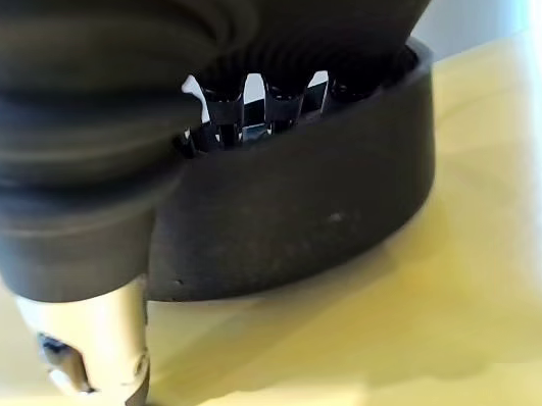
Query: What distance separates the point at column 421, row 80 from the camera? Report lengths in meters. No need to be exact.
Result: 0.12 meters
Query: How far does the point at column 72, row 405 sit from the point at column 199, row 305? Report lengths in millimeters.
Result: 59 millimeters
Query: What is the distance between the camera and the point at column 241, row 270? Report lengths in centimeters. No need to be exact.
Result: 12 centimeters
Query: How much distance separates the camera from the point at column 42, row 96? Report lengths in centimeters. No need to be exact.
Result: 5 centimeters
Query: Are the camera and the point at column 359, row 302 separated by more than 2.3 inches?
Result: Yes
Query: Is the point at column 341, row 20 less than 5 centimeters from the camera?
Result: No
